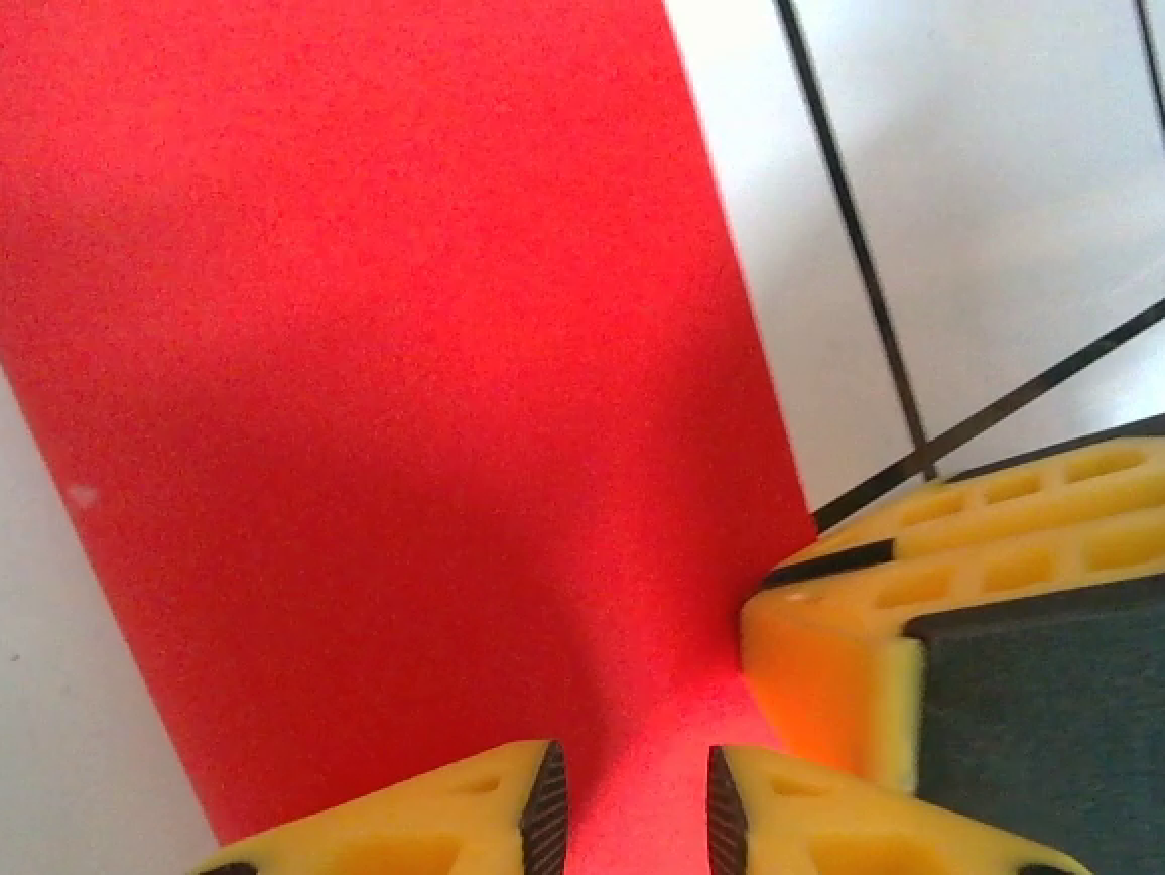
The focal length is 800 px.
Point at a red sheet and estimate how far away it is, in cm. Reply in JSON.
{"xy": [371, 327], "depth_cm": 9.8}
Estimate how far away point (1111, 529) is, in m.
0.09
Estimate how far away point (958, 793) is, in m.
0.09
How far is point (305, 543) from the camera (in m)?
0.10
